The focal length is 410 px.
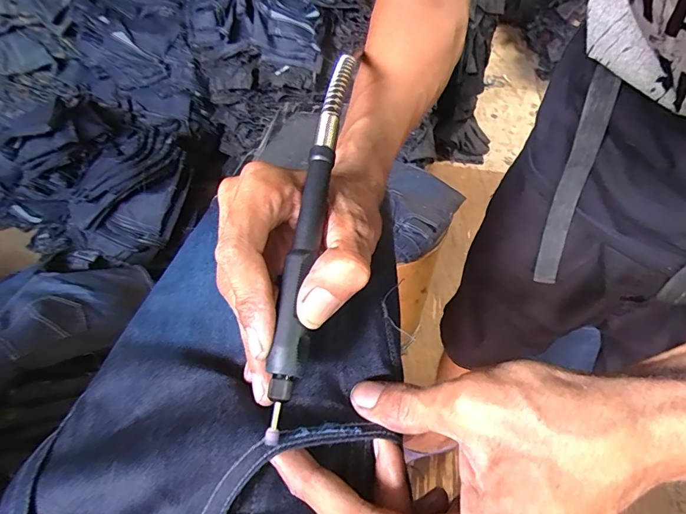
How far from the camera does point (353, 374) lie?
0.22 metres

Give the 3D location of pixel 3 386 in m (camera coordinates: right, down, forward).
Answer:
(-0.560, 0.214, 0.675)

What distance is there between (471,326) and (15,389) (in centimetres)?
76.4

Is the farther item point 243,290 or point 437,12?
point 437,12

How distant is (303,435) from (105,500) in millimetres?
88

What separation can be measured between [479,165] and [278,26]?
1.27m

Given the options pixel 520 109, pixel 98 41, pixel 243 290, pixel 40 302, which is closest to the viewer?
pixel 243 290

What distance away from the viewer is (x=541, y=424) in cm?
14.9

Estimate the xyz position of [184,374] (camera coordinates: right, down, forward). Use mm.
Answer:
(-84, 62, 218)

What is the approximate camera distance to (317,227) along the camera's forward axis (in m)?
0.21

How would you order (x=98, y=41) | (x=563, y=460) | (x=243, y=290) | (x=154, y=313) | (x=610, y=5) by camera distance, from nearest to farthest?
(x=563, y=460) → (x=243, y=290) → (x=154, y=313) → (x=610, y=5) → (x=98, y=41)

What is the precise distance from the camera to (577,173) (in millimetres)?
408

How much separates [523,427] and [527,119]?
2.77 m

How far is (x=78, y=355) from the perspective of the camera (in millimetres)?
754

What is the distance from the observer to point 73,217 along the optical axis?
1.44 metres

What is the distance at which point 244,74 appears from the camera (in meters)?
1.45

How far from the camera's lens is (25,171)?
160.6cm

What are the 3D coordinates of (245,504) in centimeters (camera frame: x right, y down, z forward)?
(-4.3, 10.9, 18.0)

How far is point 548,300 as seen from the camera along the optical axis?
0.52 metres

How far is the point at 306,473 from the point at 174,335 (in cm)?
12.2

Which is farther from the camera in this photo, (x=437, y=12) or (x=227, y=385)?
(x=437, y=12)

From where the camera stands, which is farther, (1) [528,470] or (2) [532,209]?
(2) [532,209]

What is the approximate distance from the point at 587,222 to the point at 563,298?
0.374 ft
